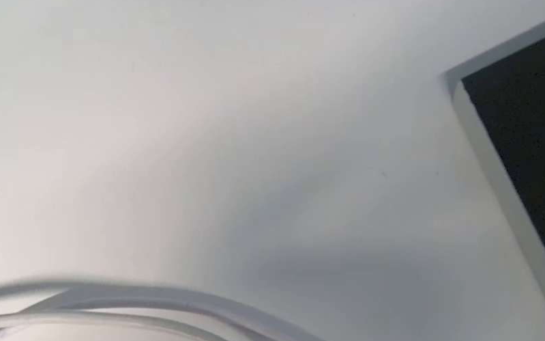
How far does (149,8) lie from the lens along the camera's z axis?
21.3 cm

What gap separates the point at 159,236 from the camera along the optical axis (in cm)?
17.7

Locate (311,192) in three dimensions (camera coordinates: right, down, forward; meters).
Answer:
(0.013, 0.008, 0.171)

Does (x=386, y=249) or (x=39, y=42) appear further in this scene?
(x=39, y=42)

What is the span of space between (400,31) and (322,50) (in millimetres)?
27

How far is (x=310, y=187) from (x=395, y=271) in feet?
0.130

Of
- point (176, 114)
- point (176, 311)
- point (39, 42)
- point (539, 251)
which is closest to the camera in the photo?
point (539, 251)

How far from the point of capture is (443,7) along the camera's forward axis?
18.4cm

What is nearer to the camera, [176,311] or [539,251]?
[539,251]

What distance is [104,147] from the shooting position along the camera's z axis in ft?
0.642

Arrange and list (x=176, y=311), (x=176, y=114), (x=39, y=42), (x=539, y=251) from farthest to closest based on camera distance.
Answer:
(x=39, y=42) → (x=176, y=114) → (x=176, y=311) → (x=539, y=251)

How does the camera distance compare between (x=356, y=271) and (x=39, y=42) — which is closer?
(x=356, y=271)

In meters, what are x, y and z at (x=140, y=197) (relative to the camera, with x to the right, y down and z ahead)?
(-0.054, 0.010, 0.185)

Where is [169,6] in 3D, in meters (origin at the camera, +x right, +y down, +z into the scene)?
(-0.045, -0.063, 0.210)

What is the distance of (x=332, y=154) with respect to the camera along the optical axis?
0.174 m

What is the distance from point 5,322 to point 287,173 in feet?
0.418

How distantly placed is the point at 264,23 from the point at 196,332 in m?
0.115

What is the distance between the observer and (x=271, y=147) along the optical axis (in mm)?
180

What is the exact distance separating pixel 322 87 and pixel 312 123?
0.52 inches

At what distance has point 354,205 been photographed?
0.167 m

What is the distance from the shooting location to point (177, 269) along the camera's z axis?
0.171 meters

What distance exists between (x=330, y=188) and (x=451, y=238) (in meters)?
0.041

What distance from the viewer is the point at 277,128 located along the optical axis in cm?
18.2
